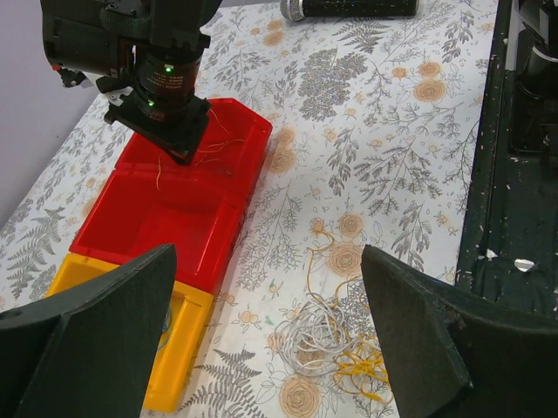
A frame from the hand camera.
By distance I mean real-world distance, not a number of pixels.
Operator: For the log: distance between pixel (x=415, y=358) and pixel (x=296, y=100)?
Robot: Around 47.6cm
Operator: At what distance from the camera does pixel (x=266, y=139) appear?
Robot: Around 45.9cm
Operator: Give me the depth of pixel (x=185, y=404).
Robot: Around 35.5cm
Operator: I want to know how far pixel (x=415, y=358) is from the camera.
Robot: Around 9.4cm
Operator: Find the distance between pixel (x=387, y=234) and the camera.
Robot: Around 37.7cm
Operator: Do you think pixel (x=118, y=188) or pixel (x=296, y=100) is closer to the camera?
Robot: Pixel (x=118, y=188)
Operator: Between pixel (x=118, y=188) and pixel (x=387, y=234), what's the distance?
Robot: Around 34.2cm
Operator: What depth would a depth sensor at the camera report for pixel (x=466, y=91)?
Robot: Around 43.4cm
